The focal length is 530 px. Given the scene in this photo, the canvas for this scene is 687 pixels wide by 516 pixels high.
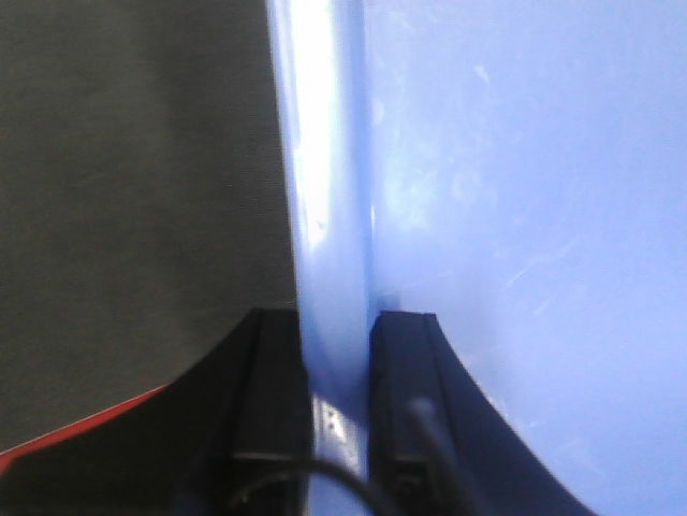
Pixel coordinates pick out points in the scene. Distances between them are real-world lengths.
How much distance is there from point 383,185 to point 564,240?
1.99 inches

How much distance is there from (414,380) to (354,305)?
2.1cm

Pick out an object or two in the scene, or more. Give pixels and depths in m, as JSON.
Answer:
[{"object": "blue tray", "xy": [515, 214], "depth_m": 0.139}]

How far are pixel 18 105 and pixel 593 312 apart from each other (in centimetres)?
36.9

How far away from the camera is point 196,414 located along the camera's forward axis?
0.073 metres

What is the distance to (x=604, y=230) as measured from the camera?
0.466 ft

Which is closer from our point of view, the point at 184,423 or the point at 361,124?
the point at 184,423

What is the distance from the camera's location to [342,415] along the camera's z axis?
10.3 centimetres

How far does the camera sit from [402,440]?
2.91 inches

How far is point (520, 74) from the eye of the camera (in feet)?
0.425

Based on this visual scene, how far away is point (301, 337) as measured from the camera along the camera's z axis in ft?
0.326

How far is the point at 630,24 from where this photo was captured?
0.129 meters

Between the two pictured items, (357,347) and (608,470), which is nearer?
(357,347)

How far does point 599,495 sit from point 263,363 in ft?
0.441

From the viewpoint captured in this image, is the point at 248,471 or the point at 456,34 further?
the point at 456,34

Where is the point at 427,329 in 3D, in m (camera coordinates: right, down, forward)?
(0.019, 0.018, 0.102)

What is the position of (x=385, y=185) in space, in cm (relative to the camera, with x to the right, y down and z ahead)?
(1.4, -1.3, 13.7)

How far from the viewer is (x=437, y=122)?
13.2cm
